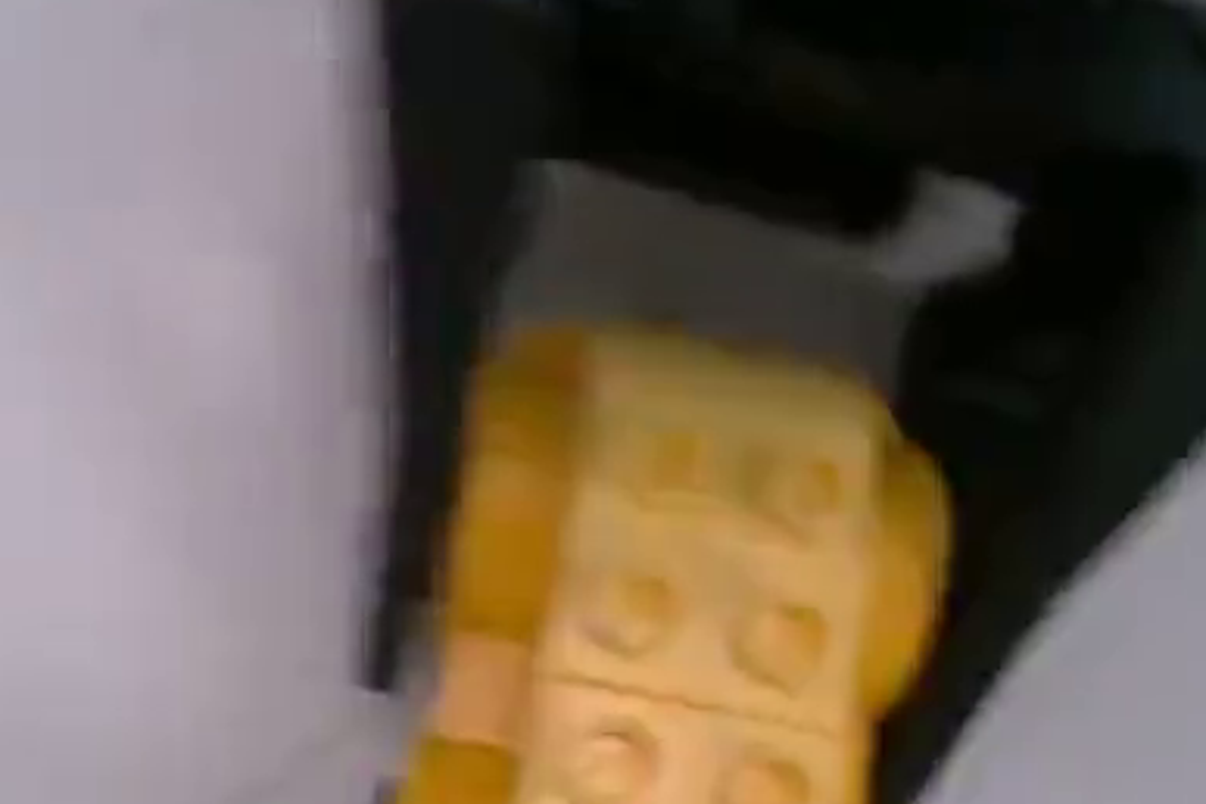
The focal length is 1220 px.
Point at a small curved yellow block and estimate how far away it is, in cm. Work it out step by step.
Location: (699, 556)
Endpoints: (426, 738), (864, 780)
Span in pixels = sqrt((864 - 426)**2 + (780 - 738)**2) = 440 px
Physical span ~ 4.7 cm
Depth = focal length * physical span / span in pixels = 1220 * 4.7 / 440 = 13.0 cm
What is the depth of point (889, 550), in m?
0.133
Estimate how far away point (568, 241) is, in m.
0.186
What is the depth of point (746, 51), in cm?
11.9
